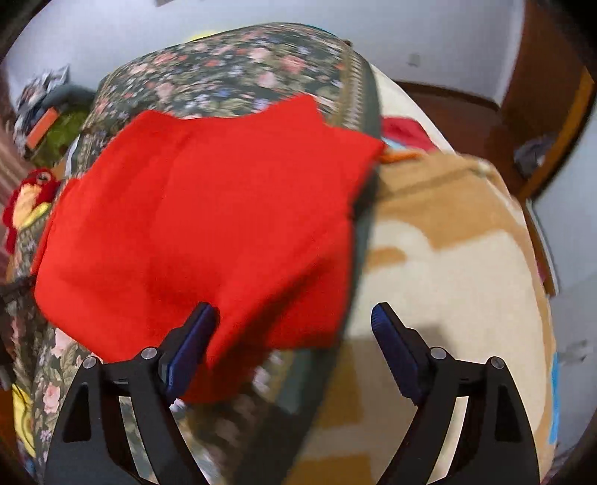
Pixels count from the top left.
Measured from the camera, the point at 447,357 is 0.062 m away.
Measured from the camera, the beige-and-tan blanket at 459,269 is 0.130 m away.
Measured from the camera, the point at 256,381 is 0.114 m away.
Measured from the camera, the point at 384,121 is 0.272 m away.
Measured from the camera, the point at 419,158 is 0.187 m away.
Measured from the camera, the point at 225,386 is 0.104 m away.
